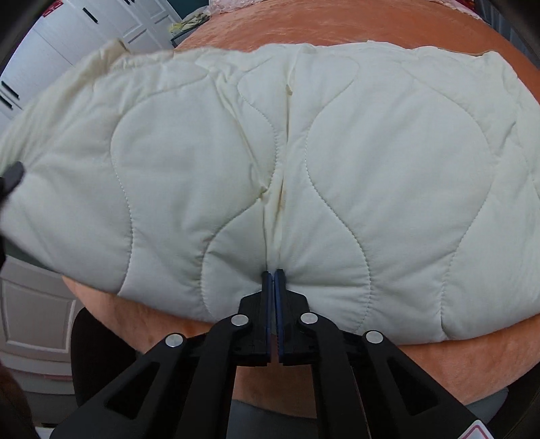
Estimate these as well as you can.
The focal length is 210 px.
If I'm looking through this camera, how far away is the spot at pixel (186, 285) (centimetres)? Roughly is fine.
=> 10 cm
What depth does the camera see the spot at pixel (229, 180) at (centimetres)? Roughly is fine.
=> 10 cm
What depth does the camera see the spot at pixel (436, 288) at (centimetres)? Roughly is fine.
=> 8 cm
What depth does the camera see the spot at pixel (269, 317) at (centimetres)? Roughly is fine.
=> 8 cm
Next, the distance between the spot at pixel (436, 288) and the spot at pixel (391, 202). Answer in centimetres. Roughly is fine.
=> 5 cm
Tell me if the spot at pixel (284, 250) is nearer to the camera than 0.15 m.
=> yes
